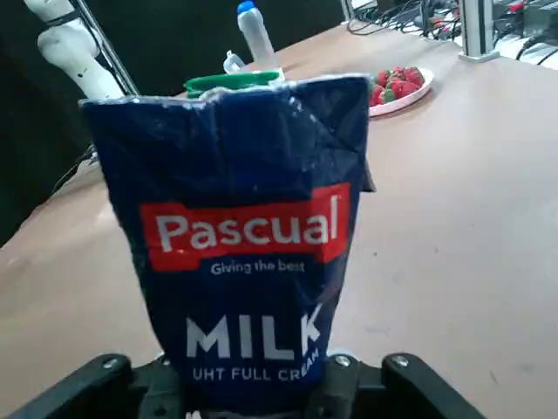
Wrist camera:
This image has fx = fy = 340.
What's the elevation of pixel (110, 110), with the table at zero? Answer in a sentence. Measured up from the table, pixel (110, 110) is at 0.236 metres.
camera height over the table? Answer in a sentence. The lens's height over the table is 0.243 metres.
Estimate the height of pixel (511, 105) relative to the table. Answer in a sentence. Relative to the table, the height of pixel (511, 105) is 0.000 metres.
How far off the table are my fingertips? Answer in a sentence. The fingertips are 0.123 metres off the table.
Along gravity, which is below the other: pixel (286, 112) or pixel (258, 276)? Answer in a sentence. Of pixel (286, 112) and pixel (258, 276), pixel (258, 276) is lower.
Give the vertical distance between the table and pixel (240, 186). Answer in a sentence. Pixel (240, 186) is 0.213 metres above the table.
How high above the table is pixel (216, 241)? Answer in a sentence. Pixel (216, 241) is 0.203 metres above the table.
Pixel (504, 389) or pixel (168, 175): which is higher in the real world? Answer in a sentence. The one that's higher is pixel (168, 175).
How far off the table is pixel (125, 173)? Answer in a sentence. Measured up from the table, pixel (125, 173) is at 0.224 metres.
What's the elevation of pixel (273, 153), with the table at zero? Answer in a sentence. Measured up from the table, pixel (273, 153) is at 0.217 metres.
